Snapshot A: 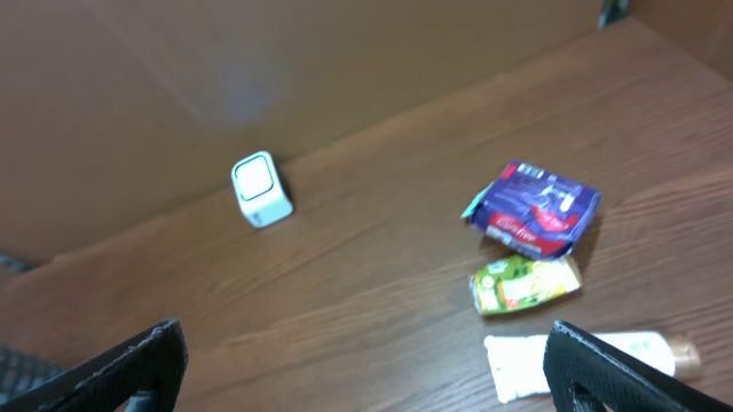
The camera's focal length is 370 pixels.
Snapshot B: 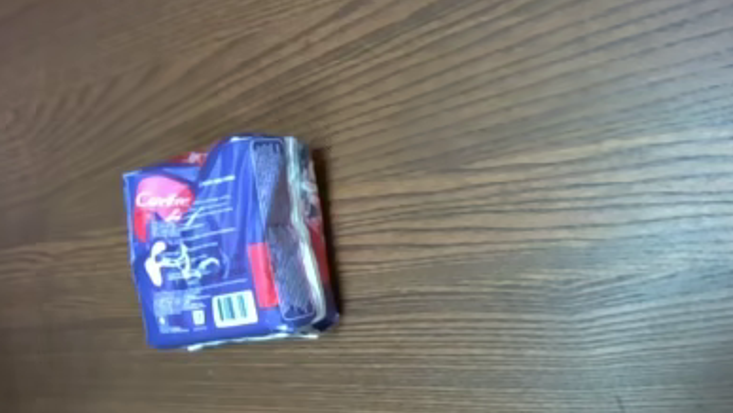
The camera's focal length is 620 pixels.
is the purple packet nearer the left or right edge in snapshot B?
left
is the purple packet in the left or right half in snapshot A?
right
